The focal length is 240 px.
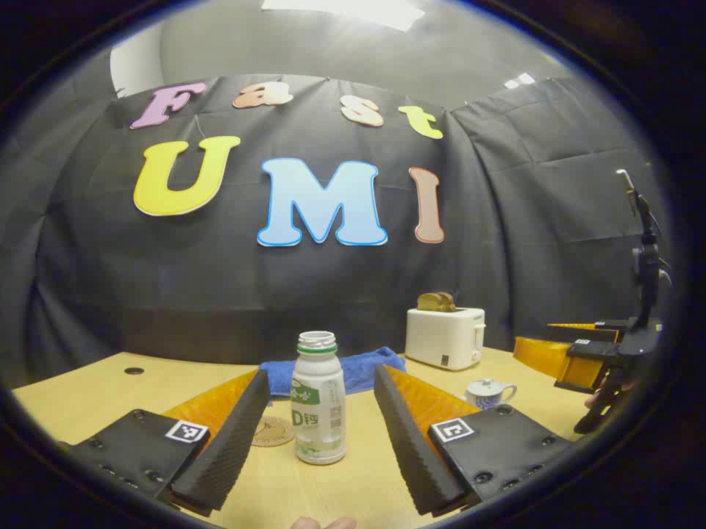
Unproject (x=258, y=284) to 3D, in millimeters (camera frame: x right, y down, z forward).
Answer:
(-263, 64, 617)

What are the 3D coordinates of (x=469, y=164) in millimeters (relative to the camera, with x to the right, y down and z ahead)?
(565, -523, 918)

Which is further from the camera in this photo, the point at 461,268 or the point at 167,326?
the point at 461,268

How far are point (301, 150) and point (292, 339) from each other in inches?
27.28

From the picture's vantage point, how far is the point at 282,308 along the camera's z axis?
24.70 inches

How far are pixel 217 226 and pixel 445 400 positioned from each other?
0.706 m

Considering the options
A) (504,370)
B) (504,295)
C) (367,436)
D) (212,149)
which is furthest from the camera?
(504,295)

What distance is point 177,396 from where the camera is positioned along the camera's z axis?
33.6 centimetres

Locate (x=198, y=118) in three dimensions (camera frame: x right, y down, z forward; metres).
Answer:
(-0.586, -0.685, 0.614)

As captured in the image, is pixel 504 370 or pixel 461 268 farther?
pixel 461 268

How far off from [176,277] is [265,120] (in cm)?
70.5

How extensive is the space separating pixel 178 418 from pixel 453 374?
626mm

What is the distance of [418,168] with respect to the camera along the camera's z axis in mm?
826

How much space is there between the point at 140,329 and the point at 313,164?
857 millimetres

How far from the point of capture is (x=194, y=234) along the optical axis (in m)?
0.580

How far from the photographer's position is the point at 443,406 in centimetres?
8.8

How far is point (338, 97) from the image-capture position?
2.506 ft

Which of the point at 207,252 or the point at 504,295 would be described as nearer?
the point at 207,252

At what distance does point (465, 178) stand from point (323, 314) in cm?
87.8

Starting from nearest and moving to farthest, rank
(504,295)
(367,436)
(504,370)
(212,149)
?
1. (367,436)
2. (504,370)
3. (212,149)
4. (504,295)

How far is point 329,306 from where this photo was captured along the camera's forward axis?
665 millimetres

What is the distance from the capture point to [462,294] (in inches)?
32.71

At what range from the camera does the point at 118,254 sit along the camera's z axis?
1.621 ft
